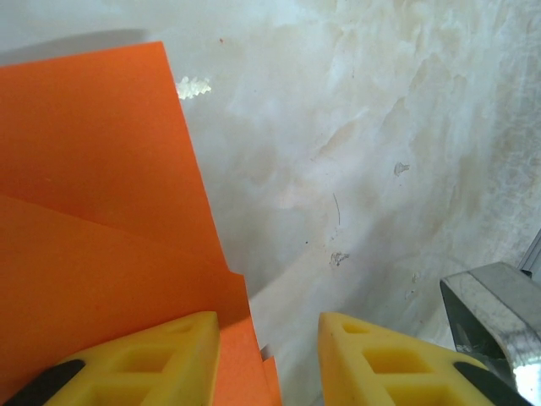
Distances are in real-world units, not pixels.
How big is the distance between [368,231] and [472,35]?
5.00 inches

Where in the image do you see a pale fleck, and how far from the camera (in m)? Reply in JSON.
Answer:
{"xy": [194, 85], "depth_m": 0.077}

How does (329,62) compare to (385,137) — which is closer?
(329,62)

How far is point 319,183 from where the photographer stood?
0.376ft

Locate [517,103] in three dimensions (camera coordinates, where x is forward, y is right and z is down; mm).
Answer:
(256, 197, -80)

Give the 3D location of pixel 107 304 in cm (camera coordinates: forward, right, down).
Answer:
(7.1, -3.4, 2.1)

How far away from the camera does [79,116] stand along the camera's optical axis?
6.1 cm

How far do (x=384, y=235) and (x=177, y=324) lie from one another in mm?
106

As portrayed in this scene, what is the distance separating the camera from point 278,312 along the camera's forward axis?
0.113 meters

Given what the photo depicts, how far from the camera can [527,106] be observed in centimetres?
27.6

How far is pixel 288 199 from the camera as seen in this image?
0.106 m

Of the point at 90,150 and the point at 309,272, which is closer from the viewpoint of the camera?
the point at 90,150

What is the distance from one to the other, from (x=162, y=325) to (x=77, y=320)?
1.9 centimetres

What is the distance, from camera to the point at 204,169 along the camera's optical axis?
8.4cm

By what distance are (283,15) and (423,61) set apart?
0.087 metres

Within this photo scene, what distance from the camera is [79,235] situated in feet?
0.212

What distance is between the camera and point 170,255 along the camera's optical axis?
0.260 feet

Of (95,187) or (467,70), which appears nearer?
(95,187)
